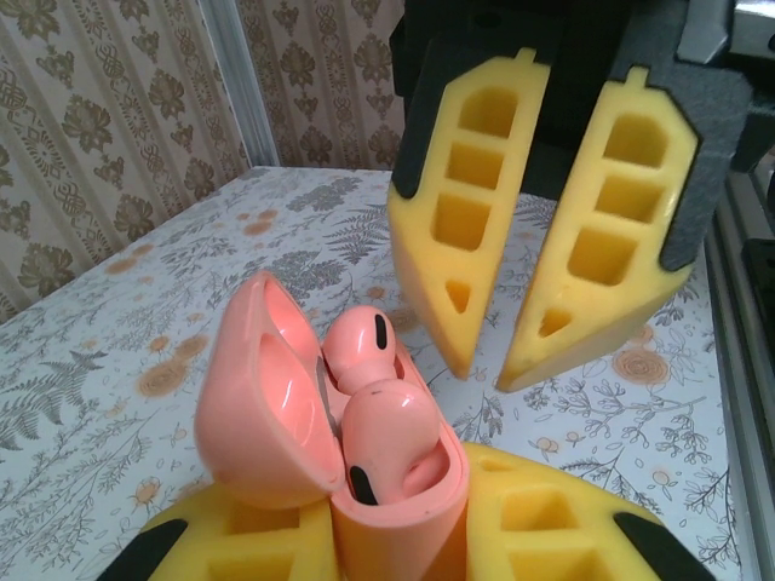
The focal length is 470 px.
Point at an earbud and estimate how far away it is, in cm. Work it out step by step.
Position in the image: (359, 344)
Edges: (325, 361), (393, 335)
Apparent size = √((393 − 325)² + (361 − 335)²) = 73 px
Actual size ≈ 1.5 cm
Depth = focal length × actual size ÷ apparent size = 470 × 1.5 ÷ 73 = 9.7 cm
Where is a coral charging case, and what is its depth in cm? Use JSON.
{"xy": [286, 441], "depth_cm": 5.7}
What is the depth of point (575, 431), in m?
0.319
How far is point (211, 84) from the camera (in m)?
0.788
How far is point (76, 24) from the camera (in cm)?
58.3
